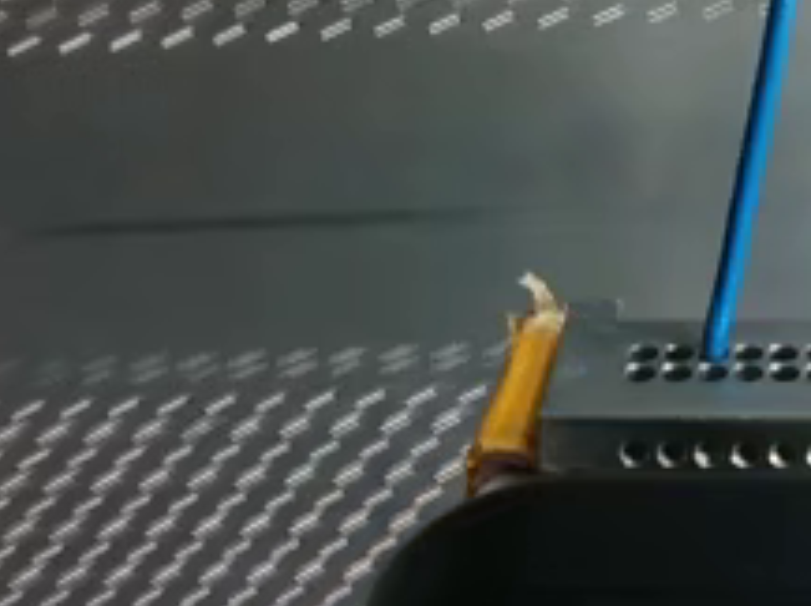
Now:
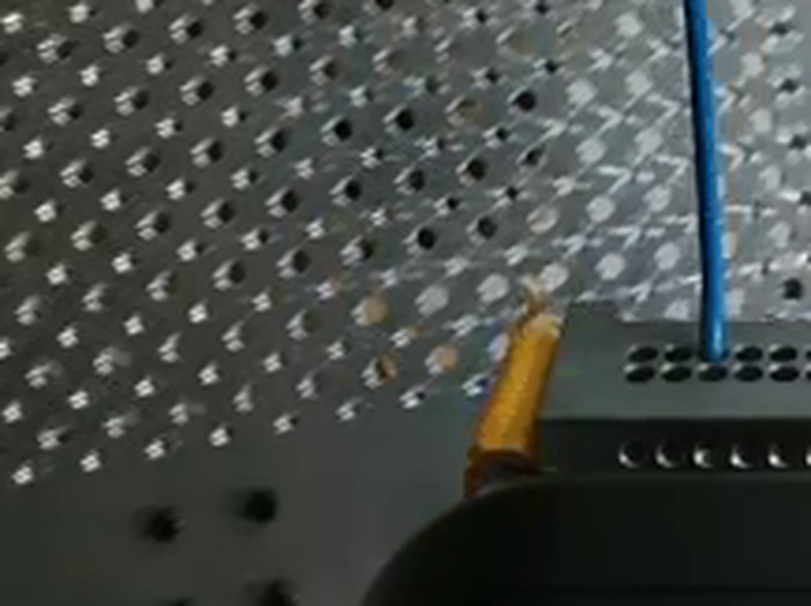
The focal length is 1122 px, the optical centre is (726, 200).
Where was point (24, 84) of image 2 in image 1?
out of view
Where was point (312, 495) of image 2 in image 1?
out of view
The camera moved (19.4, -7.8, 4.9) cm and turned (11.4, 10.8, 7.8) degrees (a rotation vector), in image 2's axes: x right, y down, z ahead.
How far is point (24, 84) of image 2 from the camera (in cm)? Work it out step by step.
Same point in image 1: out of view, so can't triangulate
Estimated depth ~ 35.8 cm
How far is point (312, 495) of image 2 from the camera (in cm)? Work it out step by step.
Same point in image 1: out of view, so can't triangulate
Estimated depth ~ 36.7 cm
